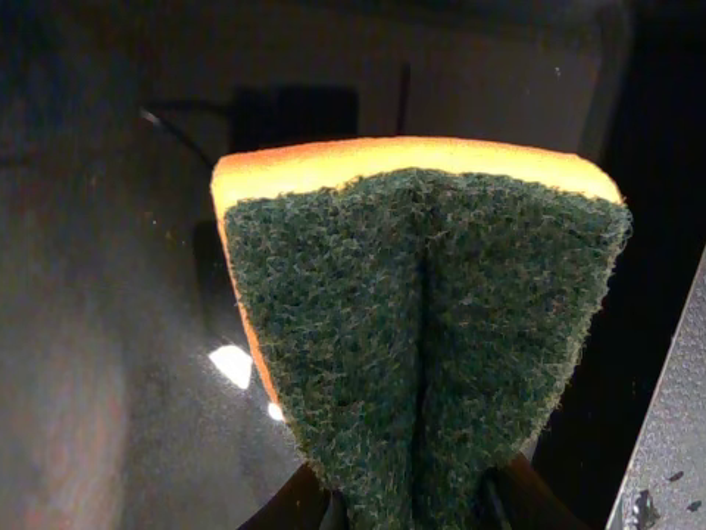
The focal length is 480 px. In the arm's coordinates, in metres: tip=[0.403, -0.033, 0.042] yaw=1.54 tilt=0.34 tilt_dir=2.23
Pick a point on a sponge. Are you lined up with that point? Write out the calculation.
Sponge: pixel (419, 324)
Spot straight below the gripper: (411, 435)
Offset right in the image ≈ -0.004 m
Offset up in the image ≈ 0.032 m
Image right, in the arm's axes = (cos(yaw), sin(yaw)) = (cos(1.54), sin(1.54)) = (0.031, 1.000)
Image up, in the arm's axes = (-sin(yaw), cos(yaw)) = (-1.000, 0.031)
Move = offset right · image right + offset up · image up = -0.004 · (0.031, 1.000) + 0.032 · (-1.000, 0.031) = (-0.032, -0.003) m
Target = tip + move = (0.403, -0.033) + (-0.032, -0.003) = (0.371, -0.036) m
Length of the move = √((-0.032)² + (-0.003)²) = 0.032 m
Lined up (within 0.02 m)? 0.032 ≥ 0.02, so no
